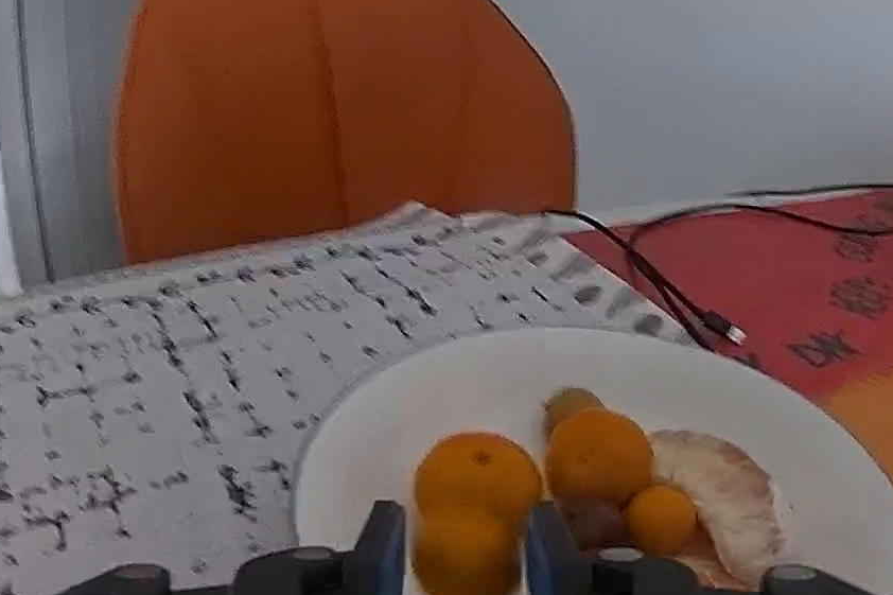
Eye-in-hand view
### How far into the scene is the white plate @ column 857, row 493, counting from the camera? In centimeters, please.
Around 25.8 centimetres

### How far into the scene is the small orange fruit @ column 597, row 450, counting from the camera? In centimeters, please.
Around 26.8 centimetres

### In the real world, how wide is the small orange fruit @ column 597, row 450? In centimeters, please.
Around 3.7 centimetres

